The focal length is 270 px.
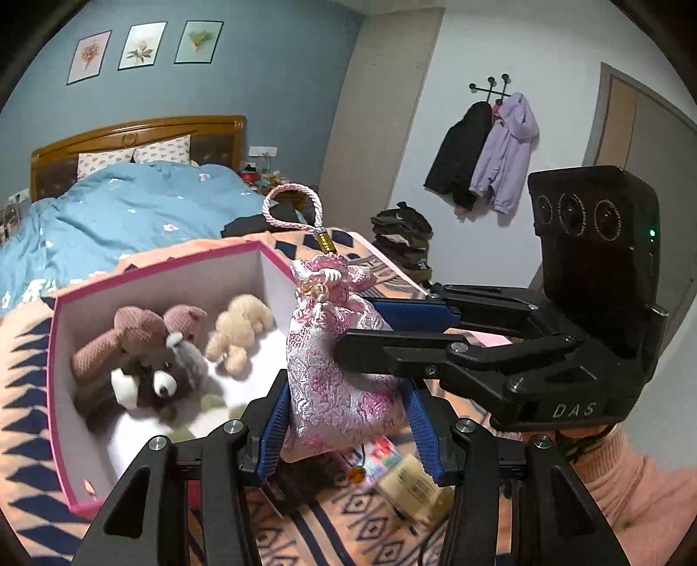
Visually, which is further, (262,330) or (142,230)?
(142,230)

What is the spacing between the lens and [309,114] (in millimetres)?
1877

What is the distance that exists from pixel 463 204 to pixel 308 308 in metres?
1.556

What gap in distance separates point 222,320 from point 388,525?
11.80 inches

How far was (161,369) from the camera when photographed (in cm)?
21.2

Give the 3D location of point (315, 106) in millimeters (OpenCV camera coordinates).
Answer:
(-303, -1749, 1855)

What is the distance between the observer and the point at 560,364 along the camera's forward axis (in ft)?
0.261

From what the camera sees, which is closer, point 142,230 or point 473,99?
point 142,230

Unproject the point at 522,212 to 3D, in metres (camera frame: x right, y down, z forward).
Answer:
(0.944, -0.520, 1.186)

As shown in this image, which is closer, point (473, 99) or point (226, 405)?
point (226, 405)

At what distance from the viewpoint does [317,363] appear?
0.110m

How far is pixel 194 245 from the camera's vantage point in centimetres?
46.0

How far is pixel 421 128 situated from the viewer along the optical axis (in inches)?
58.69

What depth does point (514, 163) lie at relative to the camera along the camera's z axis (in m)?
1.069

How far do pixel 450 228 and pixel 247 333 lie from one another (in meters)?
1.565

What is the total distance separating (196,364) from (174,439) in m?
0.087

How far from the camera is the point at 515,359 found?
3.33 inches

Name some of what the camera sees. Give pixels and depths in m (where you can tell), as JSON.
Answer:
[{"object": "open pink box", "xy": [61, 392]}, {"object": "colourful packet", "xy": [381, 453], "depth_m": 0.241}, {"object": "pink floral brocade pouch", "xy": [336, 383], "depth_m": 0.110}, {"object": "pink sleeve", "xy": [619, 488]}, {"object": "beige packet", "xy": [412, 483], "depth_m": 0.222}]
